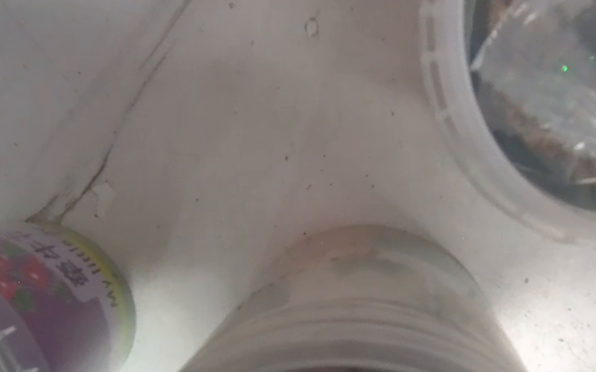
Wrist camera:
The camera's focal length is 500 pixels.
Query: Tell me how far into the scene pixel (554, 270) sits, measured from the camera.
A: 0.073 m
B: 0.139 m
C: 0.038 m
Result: B
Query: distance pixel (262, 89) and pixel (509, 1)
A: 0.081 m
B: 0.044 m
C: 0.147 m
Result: A
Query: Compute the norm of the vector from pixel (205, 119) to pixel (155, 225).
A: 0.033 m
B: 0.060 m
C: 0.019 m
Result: A
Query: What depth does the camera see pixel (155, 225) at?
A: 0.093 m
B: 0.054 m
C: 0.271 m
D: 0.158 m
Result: D
